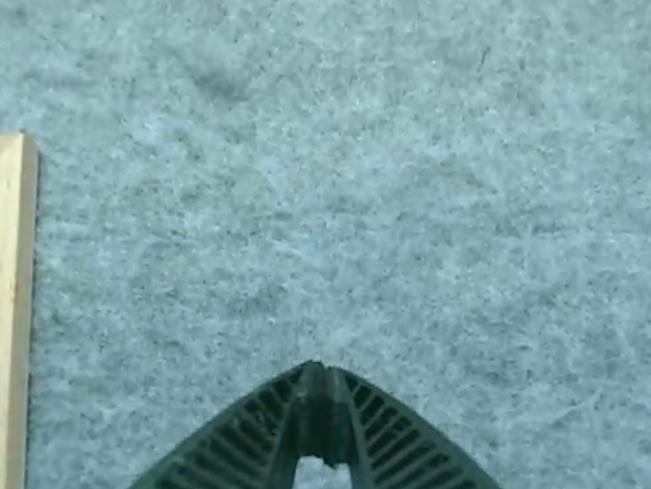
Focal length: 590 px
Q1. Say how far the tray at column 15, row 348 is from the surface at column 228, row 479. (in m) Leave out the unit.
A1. 0.097

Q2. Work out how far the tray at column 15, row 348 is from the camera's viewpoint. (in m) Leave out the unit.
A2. 0.159

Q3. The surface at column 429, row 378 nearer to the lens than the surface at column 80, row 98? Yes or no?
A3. yes

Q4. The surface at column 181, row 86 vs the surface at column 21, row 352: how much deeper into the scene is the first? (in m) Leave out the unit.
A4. 0.026

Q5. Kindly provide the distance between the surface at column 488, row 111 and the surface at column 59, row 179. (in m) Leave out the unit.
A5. 0.129

